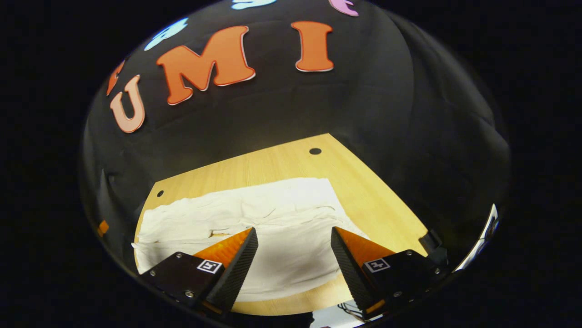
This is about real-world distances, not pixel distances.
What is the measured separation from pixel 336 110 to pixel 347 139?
22.7 centimetres

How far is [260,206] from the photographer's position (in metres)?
0.408

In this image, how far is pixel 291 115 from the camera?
0.583 meters

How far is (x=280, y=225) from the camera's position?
347 millimetres

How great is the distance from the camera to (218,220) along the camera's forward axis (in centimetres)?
35.3

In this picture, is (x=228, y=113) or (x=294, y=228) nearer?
(x=294, y=228)

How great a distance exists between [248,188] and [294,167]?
199mm

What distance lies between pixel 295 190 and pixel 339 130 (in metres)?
0.466

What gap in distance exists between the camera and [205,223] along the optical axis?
1.144 feet

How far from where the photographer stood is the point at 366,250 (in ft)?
0.281

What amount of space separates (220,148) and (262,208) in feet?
1.222

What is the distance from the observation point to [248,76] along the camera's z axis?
39.9cm

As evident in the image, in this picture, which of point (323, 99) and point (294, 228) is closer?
point (294, 228)

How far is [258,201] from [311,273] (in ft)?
0.920

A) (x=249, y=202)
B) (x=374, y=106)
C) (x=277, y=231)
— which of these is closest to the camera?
(x=277, y=231)

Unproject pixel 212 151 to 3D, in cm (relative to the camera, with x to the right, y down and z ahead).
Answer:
(-35.3, -7.9, 57.5)

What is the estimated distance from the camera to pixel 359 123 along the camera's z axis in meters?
0.704

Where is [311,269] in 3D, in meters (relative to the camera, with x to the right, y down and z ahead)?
(0.041, 0.243, 0.234)

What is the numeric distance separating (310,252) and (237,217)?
223 mm

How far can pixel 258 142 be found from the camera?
635 millimetres

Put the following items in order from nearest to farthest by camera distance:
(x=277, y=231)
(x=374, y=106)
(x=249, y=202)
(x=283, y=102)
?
(x=277, y=231) → (x=249, y=202) → (x=283, y=102) → (x=374, y=106)

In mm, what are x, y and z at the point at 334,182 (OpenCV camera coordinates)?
(142, 58, 466)

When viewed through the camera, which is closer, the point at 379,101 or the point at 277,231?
the point at 277,231
